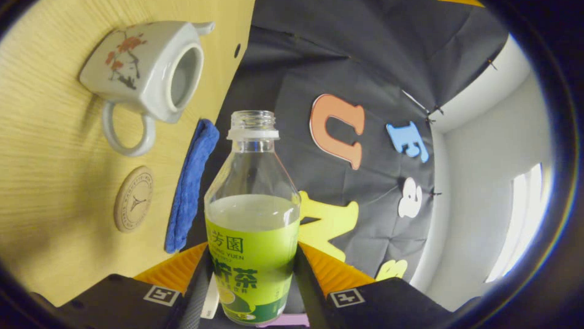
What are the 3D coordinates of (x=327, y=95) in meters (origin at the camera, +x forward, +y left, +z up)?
(0.731, -0.147, 0.297)

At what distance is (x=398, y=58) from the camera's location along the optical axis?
785mm

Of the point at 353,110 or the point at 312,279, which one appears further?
the point at 353,110

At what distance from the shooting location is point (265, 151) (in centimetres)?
11.5

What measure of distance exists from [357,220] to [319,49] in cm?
79.4

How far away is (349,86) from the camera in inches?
29.59

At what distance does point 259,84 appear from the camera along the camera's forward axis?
68.8cm

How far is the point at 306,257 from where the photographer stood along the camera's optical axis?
115mm

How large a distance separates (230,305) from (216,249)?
0.192ft

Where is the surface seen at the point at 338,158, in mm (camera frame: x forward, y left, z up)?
(770, -183, 30)

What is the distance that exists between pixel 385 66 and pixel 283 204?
0.984m

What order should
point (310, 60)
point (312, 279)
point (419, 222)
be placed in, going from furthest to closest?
point (419, 222)
point (310, 60)
point (312, 279)

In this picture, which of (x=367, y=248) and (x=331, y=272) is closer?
(x=331, y=272)

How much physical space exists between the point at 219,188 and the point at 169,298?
0.238 ft

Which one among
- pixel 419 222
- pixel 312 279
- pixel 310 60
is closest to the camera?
pixel 312 279

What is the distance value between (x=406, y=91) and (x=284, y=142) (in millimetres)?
682

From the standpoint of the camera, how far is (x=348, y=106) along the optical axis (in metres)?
0.758

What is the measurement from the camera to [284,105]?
70.7 cm

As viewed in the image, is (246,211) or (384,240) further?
(384,240)

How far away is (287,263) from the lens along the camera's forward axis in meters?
0.112

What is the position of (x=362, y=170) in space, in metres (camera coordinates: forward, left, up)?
(0.793, -0.289, -0.026)

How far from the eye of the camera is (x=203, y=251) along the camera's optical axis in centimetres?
11.3

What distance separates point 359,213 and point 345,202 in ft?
0.301
